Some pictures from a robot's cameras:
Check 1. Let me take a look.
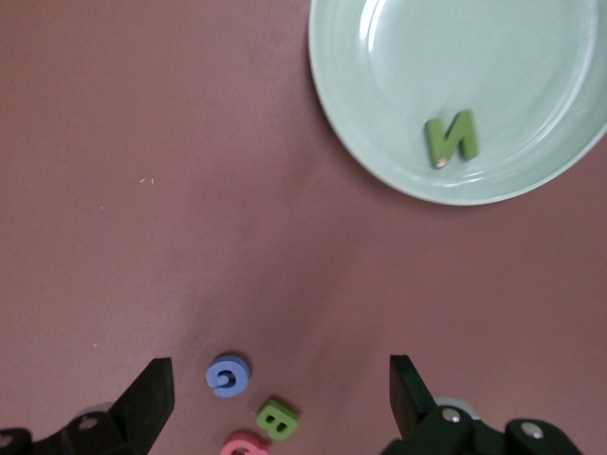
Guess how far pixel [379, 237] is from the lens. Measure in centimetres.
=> 26.3 cm.
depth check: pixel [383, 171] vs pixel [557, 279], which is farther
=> Pixel [557, 279].
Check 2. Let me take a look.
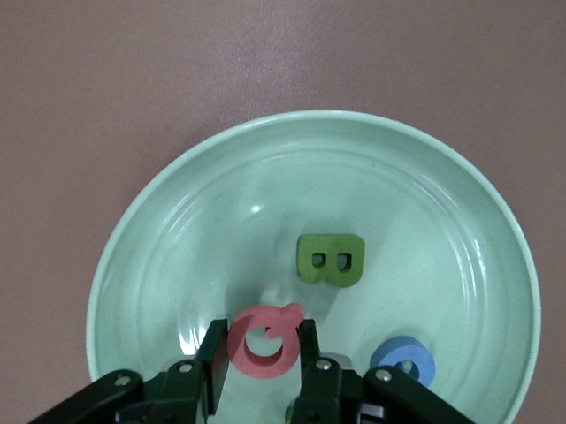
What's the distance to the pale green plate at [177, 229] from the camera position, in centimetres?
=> 15.5 cm.
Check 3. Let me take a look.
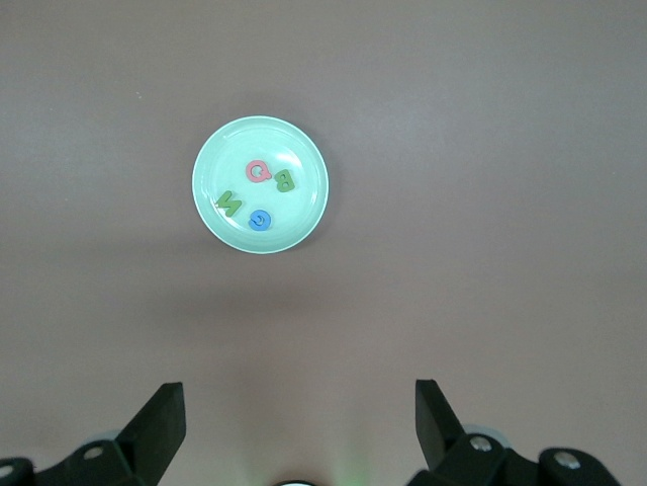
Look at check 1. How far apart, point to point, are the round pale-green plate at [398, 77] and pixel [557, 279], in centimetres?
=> 19.2 cm.
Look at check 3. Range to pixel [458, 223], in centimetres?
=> 59.9 cm.
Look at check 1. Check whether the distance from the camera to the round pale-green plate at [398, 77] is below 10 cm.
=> No.
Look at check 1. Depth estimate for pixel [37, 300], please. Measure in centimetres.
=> 26.8 cm.
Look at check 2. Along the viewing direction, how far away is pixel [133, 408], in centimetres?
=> 10.4 cm.
